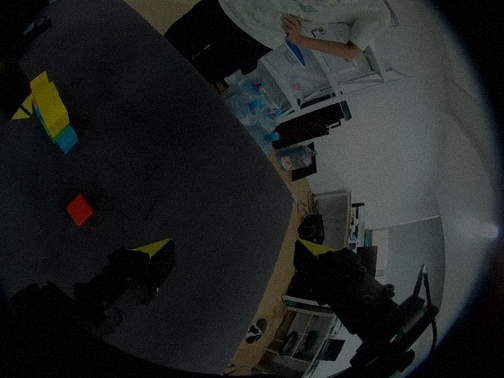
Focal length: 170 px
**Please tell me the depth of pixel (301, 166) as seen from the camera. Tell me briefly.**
In camera coordinates, pixel (301, 166) has a depth of 177.3 cm.

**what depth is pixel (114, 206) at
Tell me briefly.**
In camera coordinates, pixel (114, 206) has a depth of 19.2 cm.

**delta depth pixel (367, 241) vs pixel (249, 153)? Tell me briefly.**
Pixel (367, 241) is more remote from the camera than pixel (249, 153) by 163.0 cm.

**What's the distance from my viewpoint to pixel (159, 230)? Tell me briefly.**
In this image, the depth of pixel (159, 230) is roughly 24.0 cm.

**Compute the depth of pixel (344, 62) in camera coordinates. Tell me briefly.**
Seen from the camera, pixel (344, 62) lies at a depth of 79.6 cm.

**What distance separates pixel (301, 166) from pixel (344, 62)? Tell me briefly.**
Measured point to point, pixel (301, 166) and pixel (344, 62) are 120.7 cm apart.

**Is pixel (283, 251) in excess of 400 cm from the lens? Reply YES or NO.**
NO

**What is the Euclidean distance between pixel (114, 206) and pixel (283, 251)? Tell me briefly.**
The distance from pixel (114, 206) to pixel (283, 251) is 174.7 cm.

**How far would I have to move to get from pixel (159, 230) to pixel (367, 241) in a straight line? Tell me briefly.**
As the crow flies, pixel (159, 230) to pixel (367, 241) is 302.5 cm.

